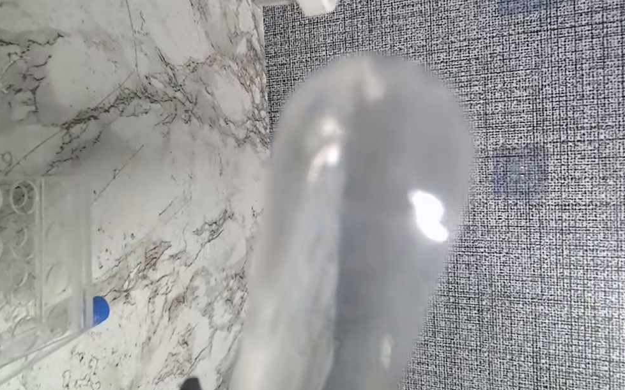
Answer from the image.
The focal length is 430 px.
[request] Please tell me the depth of the surface at (526, 41) as seen from the camera.
(A) 196.6 centimetres
(B) 351.7 centimetres
(C) 61.5 centimetres
(D) 109.9 centimetres
[reply] (C)
[request] Which of these two is further from the camera: the surface at (526, 286), the surface at (48, 113)?
(A) the surface at (526, 286)
(B) the surface at (48, 113)
[reply] (A)
[request] Out of the surface at (581, 207) and the surface at (153, 351), which one is the farther away?
(A) the surface at (153, 351)
(B) the surface at (581, 207)
[reply] (B)
